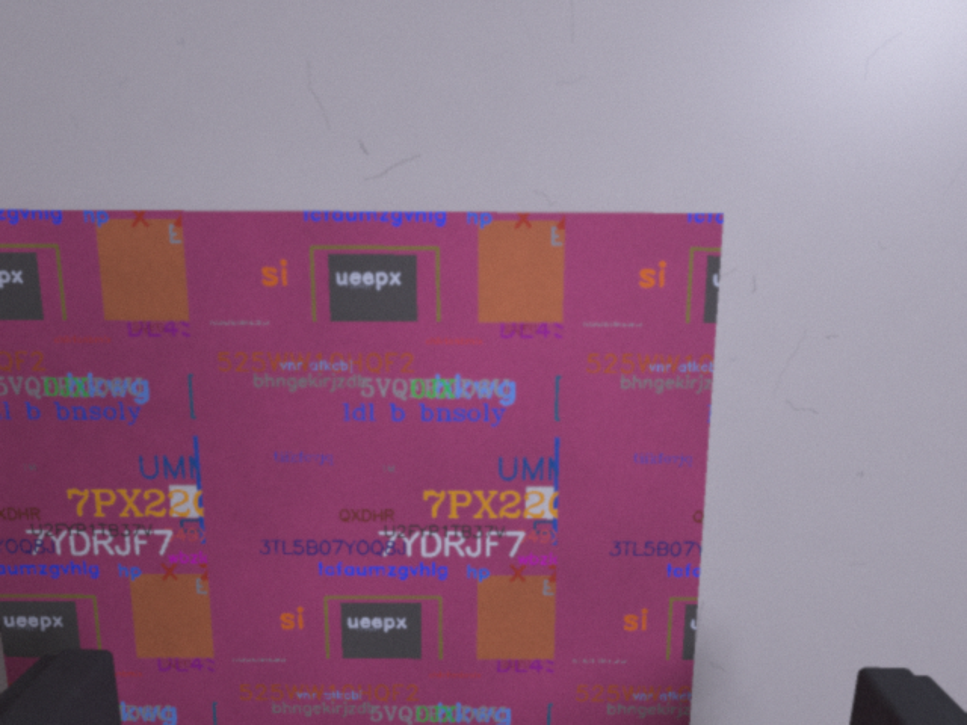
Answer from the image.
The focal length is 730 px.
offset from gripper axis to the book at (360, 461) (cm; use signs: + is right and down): -2.0, -2.9
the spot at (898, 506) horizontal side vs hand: right
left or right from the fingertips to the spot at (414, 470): left
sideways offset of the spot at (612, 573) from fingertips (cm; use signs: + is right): 2.2
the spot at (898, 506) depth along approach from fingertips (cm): 3.6
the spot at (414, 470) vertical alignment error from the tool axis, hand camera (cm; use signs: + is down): -2.8
